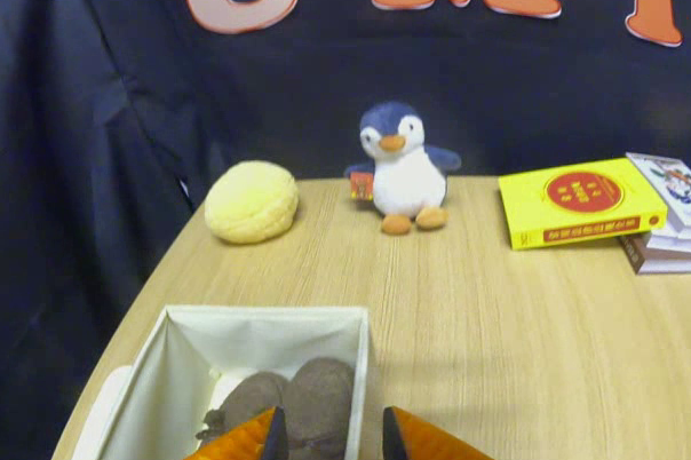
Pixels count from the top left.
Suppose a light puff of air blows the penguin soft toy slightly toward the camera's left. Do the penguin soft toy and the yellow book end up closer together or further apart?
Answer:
further apart
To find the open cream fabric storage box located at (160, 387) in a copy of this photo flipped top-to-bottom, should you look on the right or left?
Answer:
left
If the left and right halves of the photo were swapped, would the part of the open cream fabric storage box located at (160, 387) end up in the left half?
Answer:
no
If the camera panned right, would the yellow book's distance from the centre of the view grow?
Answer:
no
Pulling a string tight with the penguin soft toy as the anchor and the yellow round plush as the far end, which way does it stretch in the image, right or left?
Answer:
left
